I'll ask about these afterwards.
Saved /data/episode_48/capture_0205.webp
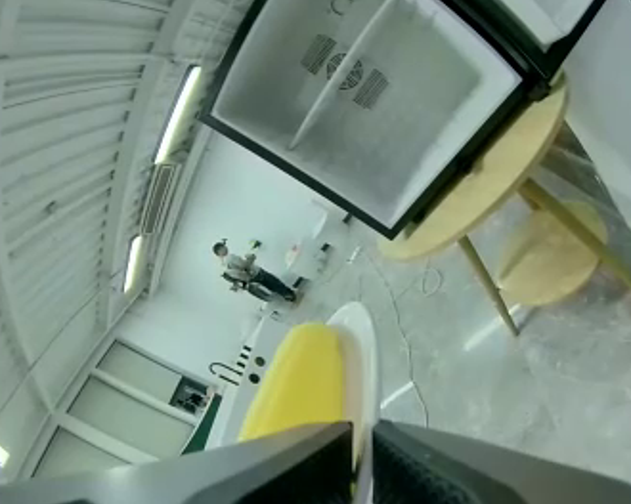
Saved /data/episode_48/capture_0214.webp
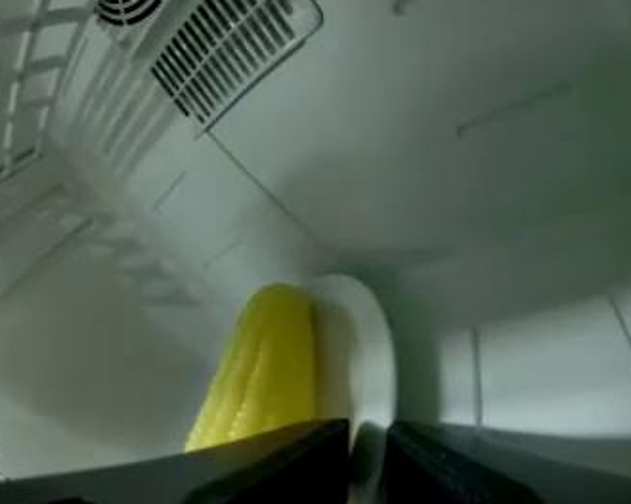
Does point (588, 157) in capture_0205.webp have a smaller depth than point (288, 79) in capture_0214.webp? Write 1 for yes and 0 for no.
0
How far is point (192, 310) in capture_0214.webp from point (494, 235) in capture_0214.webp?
256 millimeters
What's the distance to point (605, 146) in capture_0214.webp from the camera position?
84 millimeters
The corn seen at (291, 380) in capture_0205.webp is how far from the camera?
130 millimeters
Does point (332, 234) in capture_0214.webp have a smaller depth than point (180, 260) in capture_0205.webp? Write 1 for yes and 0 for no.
1
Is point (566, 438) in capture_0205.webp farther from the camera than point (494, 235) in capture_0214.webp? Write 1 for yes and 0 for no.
1
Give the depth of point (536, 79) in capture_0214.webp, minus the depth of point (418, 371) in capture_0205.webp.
-1217 millimeters
